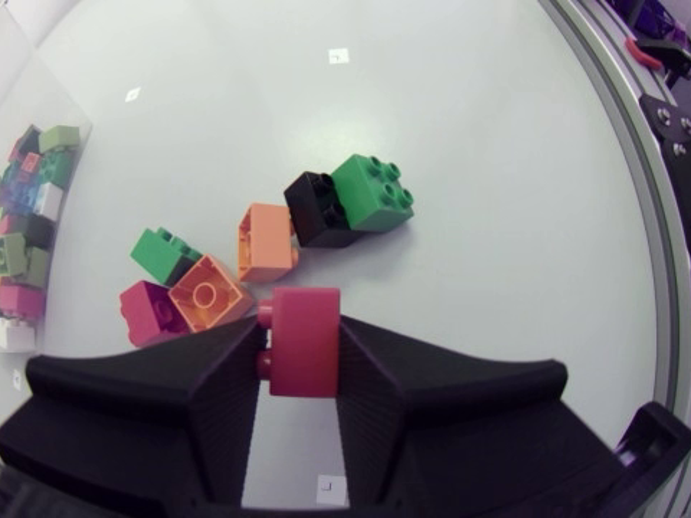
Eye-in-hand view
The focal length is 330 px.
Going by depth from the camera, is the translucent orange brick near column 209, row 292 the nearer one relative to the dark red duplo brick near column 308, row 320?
no
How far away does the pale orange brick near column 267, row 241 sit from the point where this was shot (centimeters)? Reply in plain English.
Estimated at 14.5 centimeters.
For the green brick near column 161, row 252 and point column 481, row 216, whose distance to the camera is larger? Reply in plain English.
Looks like point column 481, row 216.
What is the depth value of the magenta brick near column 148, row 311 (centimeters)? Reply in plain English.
14.1 centimeters, roughly.
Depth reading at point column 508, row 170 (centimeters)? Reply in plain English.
Estimated at 17.8 centimeters.
